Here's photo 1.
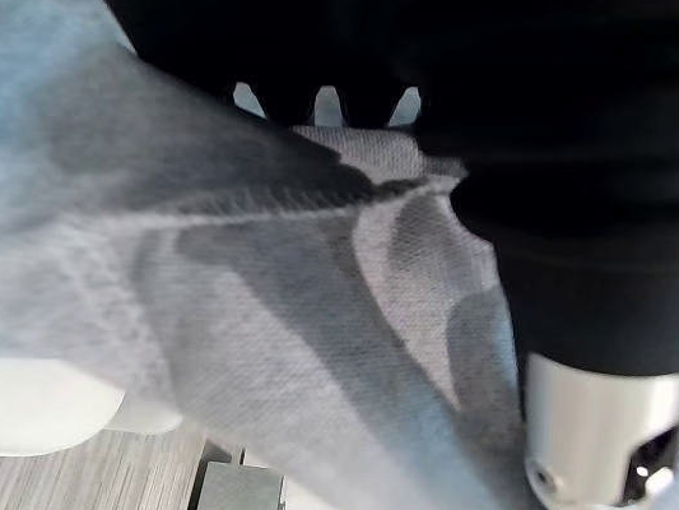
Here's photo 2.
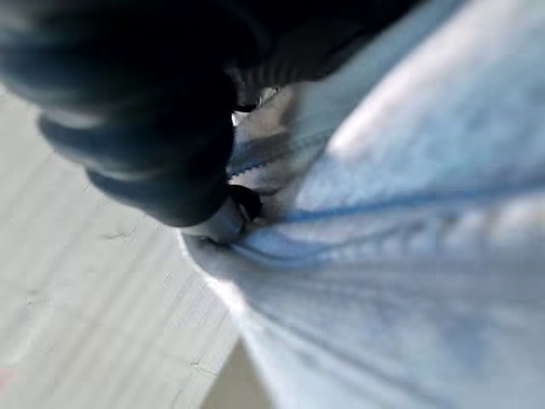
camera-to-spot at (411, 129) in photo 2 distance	7.3 centimetres
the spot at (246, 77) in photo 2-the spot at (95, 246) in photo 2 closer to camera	the spot at (246, 77) in photo 2
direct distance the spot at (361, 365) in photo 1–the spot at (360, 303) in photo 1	1.4 centimetres
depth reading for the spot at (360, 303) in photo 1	9.2 centimetres
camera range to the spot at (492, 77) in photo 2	6.1 centimetres
